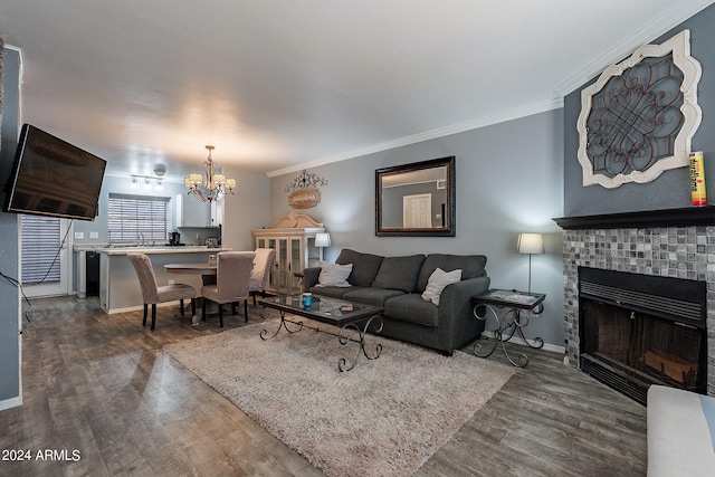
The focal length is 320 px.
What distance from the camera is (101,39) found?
2156 mm

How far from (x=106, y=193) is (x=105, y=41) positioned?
5.59 meters

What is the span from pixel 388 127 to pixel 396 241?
62.0 inches

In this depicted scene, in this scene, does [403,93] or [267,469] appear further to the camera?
[403,93]

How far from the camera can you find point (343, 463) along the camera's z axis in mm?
1653

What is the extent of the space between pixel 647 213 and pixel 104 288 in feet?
21.3

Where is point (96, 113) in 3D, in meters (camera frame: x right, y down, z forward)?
(-2.75, -1.32, 3.41)

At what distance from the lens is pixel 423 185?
4.32 metres

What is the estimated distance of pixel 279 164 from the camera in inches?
238

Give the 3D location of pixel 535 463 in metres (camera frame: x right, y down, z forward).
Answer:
(0.91, 1.15, 1.66)

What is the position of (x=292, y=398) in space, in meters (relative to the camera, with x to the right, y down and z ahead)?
(-0.47, 1.14, 2.32)

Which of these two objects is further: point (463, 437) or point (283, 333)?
point (283, 333)

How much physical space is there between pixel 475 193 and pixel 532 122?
3.04ft

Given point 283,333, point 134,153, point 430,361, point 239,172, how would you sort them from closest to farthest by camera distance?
point 430,361, point 283,333, point 134,153, point 239,172

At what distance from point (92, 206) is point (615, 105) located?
14.2 feet

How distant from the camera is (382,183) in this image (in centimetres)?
481

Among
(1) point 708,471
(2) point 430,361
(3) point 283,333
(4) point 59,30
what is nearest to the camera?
(1) point 708,471

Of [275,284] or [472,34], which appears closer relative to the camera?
[472,34]

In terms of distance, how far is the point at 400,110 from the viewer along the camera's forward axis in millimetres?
3461

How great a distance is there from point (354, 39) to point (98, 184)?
8.29ft

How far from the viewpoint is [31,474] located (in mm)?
1585

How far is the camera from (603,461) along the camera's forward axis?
166 centimetres

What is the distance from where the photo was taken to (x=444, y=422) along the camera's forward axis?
201cm
